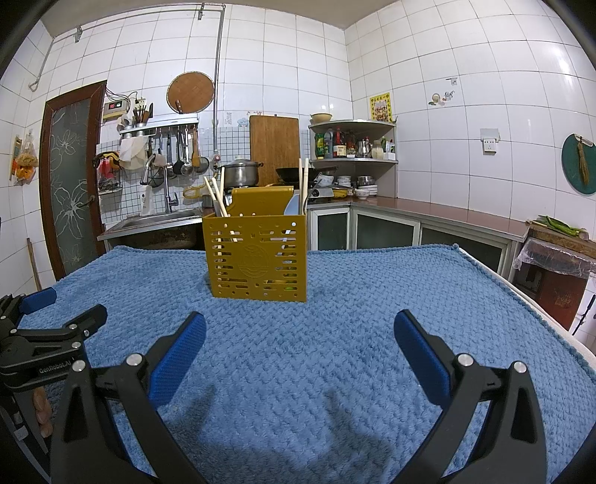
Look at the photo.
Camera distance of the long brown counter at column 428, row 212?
106.2 cm.
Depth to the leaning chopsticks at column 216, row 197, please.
36.9 cm.
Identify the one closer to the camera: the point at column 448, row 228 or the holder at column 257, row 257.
The holder at column 257, row 257.
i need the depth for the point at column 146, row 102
114.6 cm.
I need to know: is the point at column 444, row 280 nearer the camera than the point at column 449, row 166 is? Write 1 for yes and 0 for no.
1
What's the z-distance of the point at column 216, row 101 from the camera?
140.7 cm.
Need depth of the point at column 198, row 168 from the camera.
144.6 cm.
